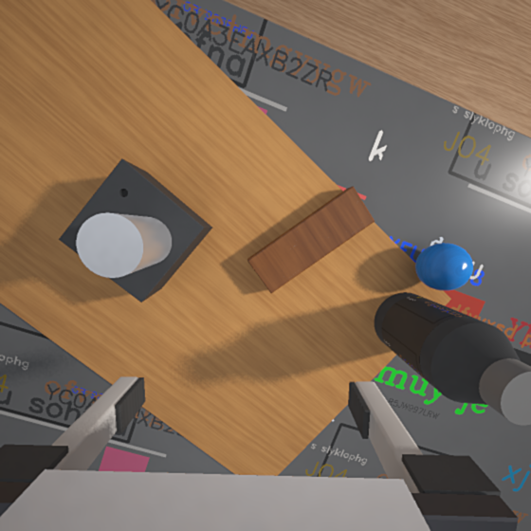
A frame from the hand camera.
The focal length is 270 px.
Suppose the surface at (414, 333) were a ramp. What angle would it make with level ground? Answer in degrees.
90
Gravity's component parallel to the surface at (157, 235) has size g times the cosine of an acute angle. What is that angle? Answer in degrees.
0
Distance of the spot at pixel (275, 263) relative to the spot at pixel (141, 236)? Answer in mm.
110
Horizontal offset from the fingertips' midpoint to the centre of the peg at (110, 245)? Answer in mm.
92
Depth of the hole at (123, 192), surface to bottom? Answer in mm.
4
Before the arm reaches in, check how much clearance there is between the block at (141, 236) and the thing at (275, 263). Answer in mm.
40
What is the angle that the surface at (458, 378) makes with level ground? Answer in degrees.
57
